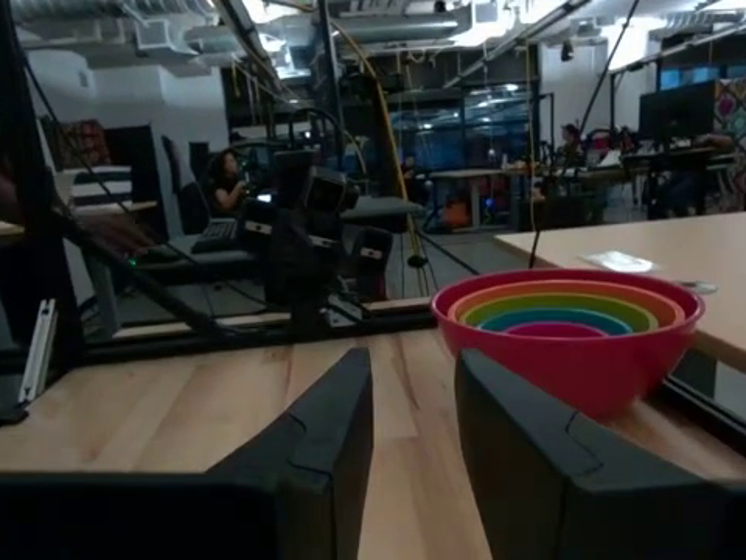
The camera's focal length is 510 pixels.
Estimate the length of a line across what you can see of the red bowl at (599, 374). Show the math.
Actual span ≈ 23.9 cm
Opposite edges: (473, 277), (671, 368)
Span in pixels = sqrt((671 - 473)^2 + (368 - 277)^2) = 218 px
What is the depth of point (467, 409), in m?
0.094
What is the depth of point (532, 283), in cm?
61.7
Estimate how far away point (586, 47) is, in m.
5.361
